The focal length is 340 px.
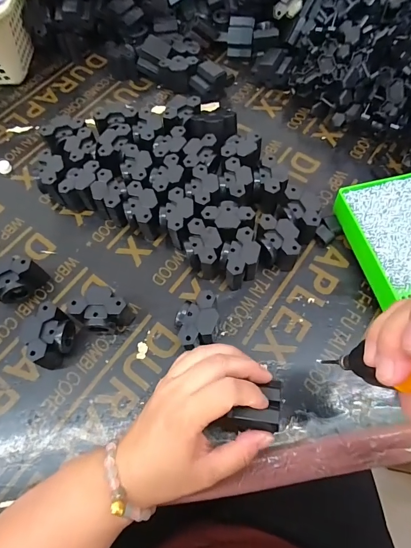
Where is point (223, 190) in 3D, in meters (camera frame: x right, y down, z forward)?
(0.021, -0.098, 0.394)

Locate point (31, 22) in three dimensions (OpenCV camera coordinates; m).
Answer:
(-0.268, -0.387, 0.518)

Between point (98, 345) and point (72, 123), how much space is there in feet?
0.956

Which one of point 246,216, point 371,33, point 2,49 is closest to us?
point 246,216

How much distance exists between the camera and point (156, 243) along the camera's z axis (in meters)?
0.409

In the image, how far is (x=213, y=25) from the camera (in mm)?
540

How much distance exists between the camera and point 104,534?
0.815ft

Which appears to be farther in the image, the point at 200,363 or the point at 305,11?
the point at 305,11

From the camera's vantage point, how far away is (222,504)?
0.403 metres

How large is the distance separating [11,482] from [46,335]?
0.439 feet

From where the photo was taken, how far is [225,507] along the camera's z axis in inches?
15.63

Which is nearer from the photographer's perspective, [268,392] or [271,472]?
[268,392]

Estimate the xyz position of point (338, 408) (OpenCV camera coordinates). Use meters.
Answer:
(0.127, 0.129, 0.322)

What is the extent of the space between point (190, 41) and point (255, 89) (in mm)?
128

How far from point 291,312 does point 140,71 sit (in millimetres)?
437

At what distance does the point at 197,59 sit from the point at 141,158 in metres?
0.207

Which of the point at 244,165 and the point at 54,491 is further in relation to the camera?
the point at 244,165

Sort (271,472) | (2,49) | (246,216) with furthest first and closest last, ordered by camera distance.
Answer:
(2,49) > (246,216) > (271,472)

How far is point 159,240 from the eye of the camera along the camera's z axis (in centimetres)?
41.0

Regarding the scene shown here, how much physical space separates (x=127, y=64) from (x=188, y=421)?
52.2 cm

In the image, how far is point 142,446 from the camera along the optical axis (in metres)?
0.249

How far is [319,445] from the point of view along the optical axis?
0.988 ft

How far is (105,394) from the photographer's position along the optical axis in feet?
1.104
